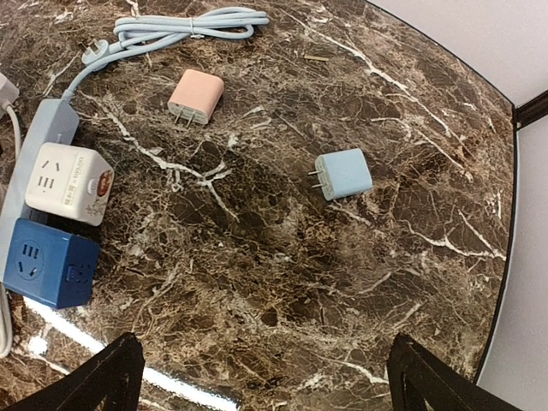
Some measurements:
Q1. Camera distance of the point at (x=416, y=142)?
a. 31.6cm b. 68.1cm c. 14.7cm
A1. a

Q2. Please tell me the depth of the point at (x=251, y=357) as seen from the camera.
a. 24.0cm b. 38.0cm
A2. a

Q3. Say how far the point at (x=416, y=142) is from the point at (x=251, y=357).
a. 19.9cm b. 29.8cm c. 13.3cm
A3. b

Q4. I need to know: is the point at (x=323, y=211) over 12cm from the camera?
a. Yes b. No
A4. a

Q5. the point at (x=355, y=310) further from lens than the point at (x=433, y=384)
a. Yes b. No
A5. a

